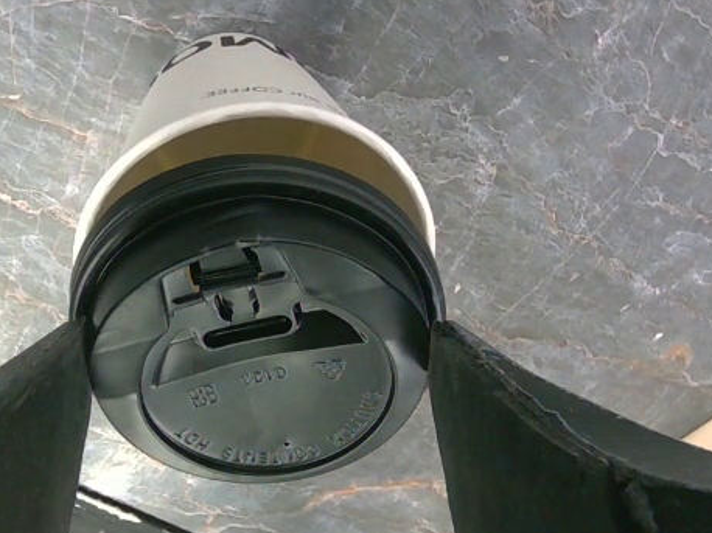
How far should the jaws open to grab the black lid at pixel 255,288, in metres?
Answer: 0.08 metres
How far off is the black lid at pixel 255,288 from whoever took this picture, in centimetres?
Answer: 14 centimetres
